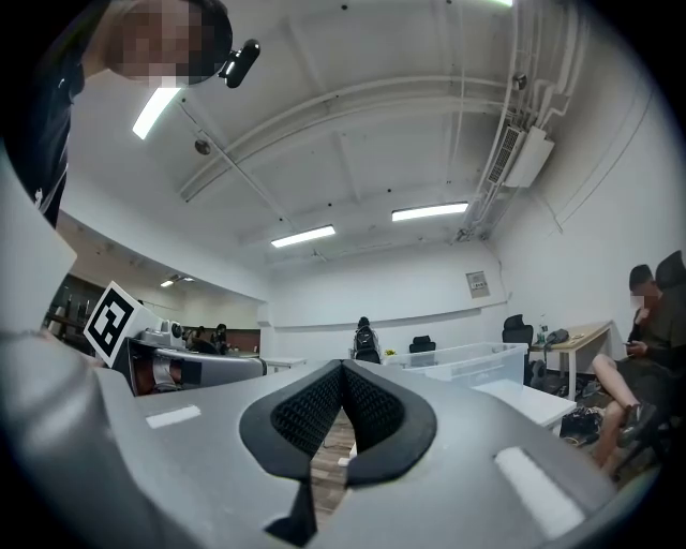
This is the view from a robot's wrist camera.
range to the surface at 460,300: 292.6 centimeters
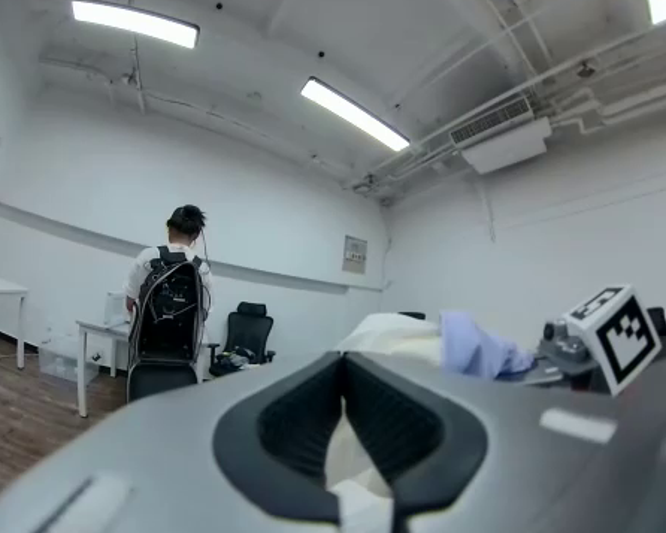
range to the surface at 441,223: 302.6 centimeters
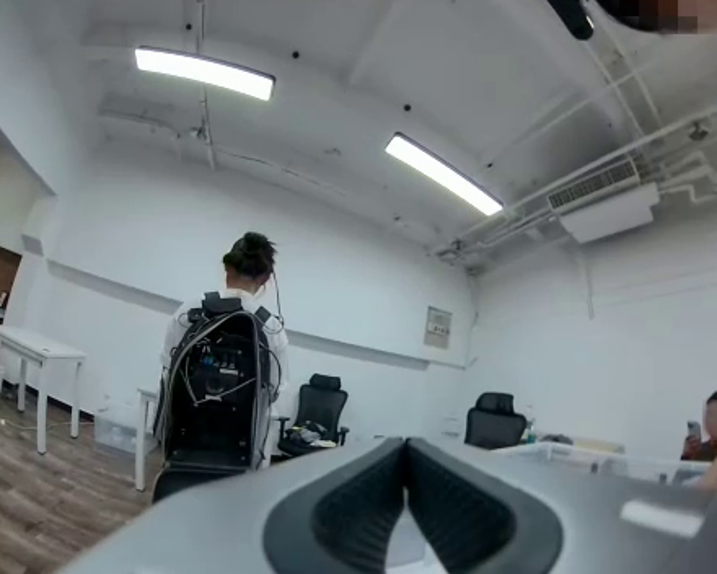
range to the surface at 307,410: 233.8 centimeters
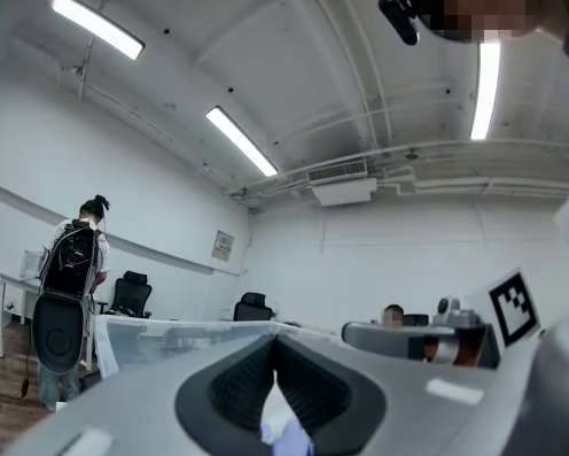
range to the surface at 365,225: 286.6 centimeters
